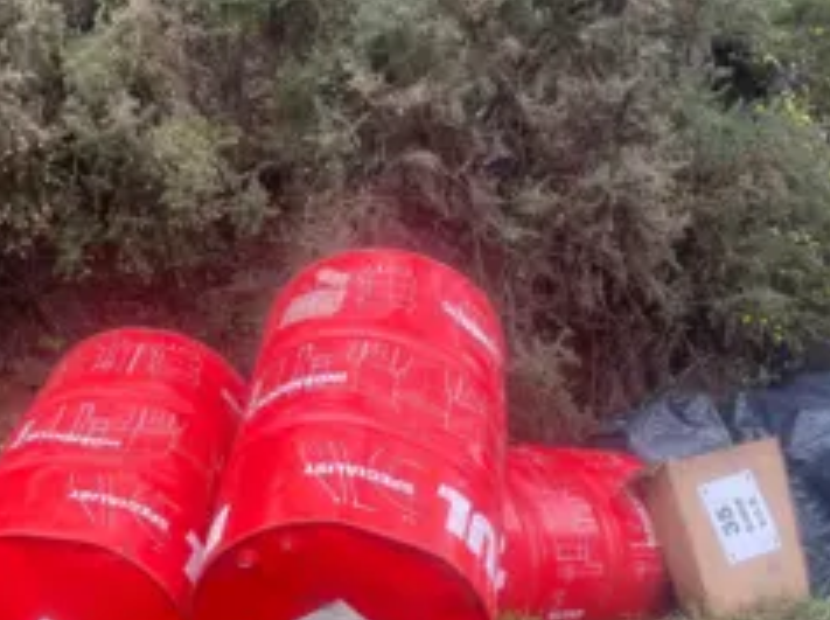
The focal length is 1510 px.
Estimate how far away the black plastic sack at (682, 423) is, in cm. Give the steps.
Edges: (623, 441), (719, 410)
Actual size ≈ 32.3 cm
Size in the image = √((719 - 623)² + (441 - 410)²) = 101 px
Depth = focal length × actual size / size in the image = 1510 × 32.3 / 101 = 482.9 cm
